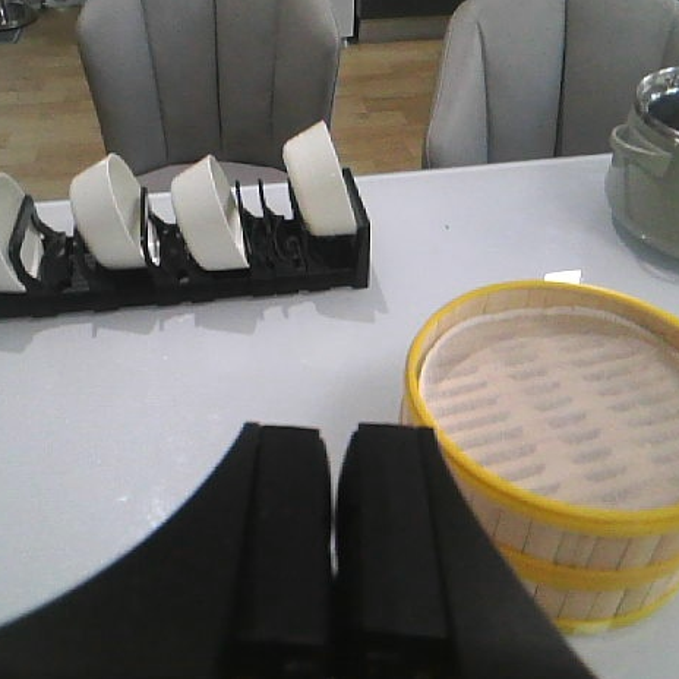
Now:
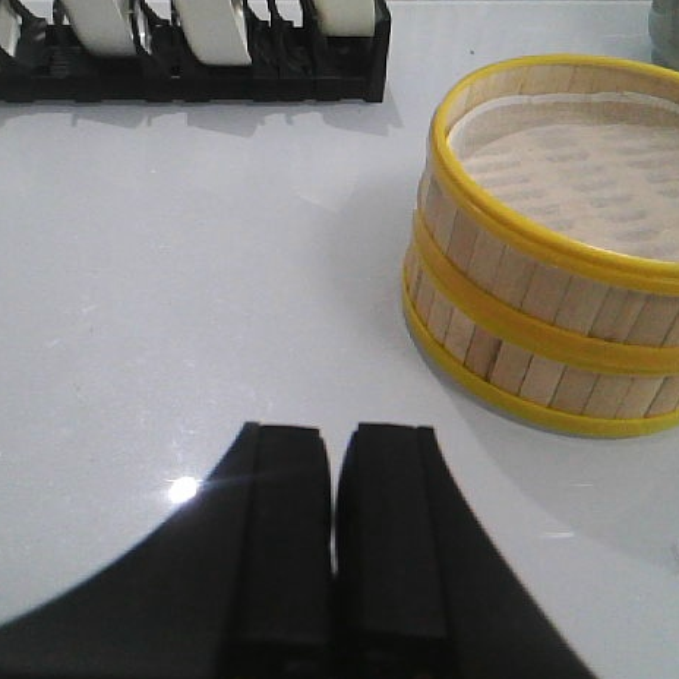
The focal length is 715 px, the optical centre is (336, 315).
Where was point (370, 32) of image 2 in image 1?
[353, 232]
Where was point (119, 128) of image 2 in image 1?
[134, 334]
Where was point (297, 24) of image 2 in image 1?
[288, 217]
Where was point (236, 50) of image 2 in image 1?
[234, 257]
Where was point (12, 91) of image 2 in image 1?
[38, 307]
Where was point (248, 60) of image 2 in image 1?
[245, 264]
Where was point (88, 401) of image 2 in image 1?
hidden
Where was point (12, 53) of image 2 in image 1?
[36, 274]
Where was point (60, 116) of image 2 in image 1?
[82, 327]
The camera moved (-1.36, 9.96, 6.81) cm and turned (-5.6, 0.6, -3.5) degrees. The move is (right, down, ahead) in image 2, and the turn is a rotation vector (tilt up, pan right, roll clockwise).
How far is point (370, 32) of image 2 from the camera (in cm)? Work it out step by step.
Same point in image 1: (353, 232)
Lens distortion: small
With the camera's turn undone = (353, 232) rotated by (5.6, -0.6, 3.5) degrees = (353, 161)
Parallax in y = 161 − 32 = 129 px
Pixels from centre = 161 − 315 = -154 px
Depth = (focal length × move down − pixels from centre × move ahead) ÷ parallax = (715 × 9.96 − (-154) × 6.81) ÷ 129 = (7121.4 − (-1048.74)) ÷ 129 = 8170.14 ÷ 129 = 63.3 cm
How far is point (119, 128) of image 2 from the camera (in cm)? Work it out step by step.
Same point in image 1: (134, 334)
Lens distortion: small
With the camera's turn undone = (134, 334) rotated by (5.6, -0.6, 3.5) degrees = (127, 251)
Parallax in y = 251 − 128 = 123 px
Pixels from centre = 251 − 315 = -64 px
Depth = (focal length × move down − pixels from centre × move ahead) ÷ parallax = (715 × 9.96 − (-64) × 6.81) ÷ 123 = (7121.4 − (-435.84)) ÷ 123 = 7557.24 ÷ 123 = 61.4 cm
